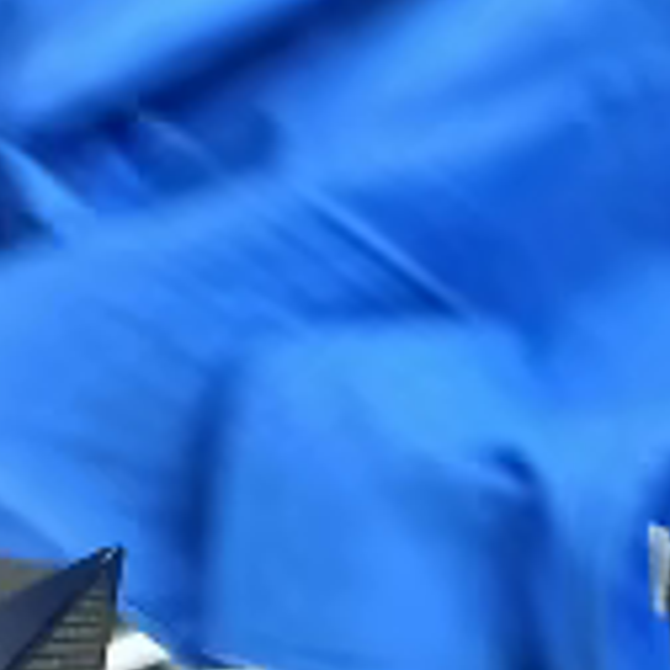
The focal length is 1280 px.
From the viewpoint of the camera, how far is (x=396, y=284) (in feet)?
1.053

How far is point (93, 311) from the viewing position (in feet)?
0.989

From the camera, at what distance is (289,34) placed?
32.4cm

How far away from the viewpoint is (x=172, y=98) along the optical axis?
0.325 metres

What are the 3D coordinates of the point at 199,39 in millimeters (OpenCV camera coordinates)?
(-33, -72, 317)

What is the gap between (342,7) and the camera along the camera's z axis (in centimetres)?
32.3

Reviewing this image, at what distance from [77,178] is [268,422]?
7.8 centimetres

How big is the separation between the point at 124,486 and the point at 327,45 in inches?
4.76

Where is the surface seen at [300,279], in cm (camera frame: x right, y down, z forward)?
(-0.8, -1.4, 31.3)

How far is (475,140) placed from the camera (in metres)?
0.318

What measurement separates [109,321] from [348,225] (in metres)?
0.062

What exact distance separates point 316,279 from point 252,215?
0.072ft

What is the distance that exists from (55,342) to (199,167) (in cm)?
5.8

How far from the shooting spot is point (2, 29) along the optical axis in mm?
320

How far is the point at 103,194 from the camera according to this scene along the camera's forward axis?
1.051ft

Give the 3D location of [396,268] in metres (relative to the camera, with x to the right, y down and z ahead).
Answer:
(0.015, -0.016, 0.318)

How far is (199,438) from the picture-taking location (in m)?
0.311

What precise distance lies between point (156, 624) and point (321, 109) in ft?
0.449
